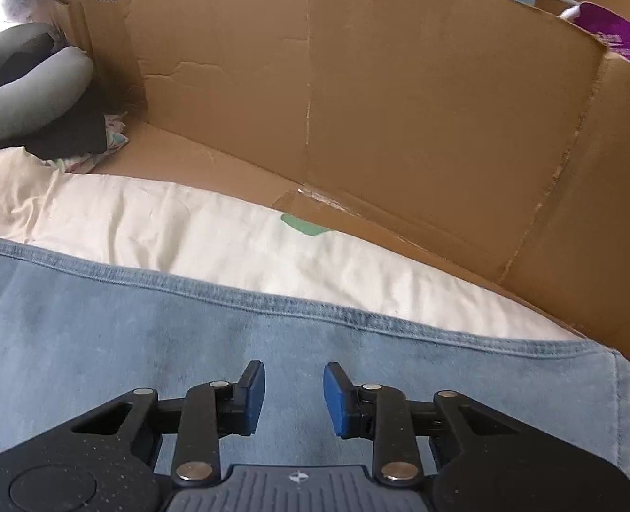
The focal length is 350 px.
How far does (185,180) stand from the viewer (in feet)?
1.236

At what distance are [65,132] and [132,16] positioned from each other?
0.587ft

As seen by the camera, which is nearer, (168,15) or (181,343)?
(181,343)

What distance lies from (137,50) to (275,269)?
0.376 m

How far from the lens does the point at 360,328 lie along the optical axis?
0.766 ft

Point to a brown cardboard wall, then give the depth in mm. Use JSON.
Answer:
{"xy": [398, 108], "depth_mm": 240}

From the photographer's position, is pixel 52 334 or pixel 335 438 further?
pixel 52 334

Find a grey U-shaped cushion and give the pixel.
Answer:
[7,94]

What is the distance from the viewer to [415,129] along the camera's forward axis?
9.49 inches

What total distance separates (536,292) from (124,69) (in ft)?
1.907

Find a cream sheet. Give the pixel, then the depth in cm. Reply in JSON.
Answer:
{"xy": [191, 231], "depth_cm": 28.9}

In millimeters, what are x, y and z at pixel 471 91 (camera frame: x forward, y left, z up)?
(193, -101, 108)

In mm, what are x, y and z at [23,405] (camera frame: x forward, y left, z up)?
(173, 215, -105)

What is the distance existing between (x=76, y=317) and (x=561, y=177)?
0.356 metres

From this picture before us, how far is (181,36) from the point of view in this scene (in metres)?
0.321

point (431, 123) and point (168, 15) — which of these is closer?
point (431, 123)

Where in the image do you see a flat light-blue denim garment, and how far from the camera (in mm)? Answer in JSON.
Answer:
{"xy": [68, 335], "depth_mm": 214}

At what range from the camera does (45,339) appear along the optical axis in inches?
8.26

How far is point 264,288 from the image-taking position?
0.254 metres

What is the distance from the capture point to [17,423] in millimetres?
163

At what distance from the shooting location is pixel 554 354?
8.24 inches
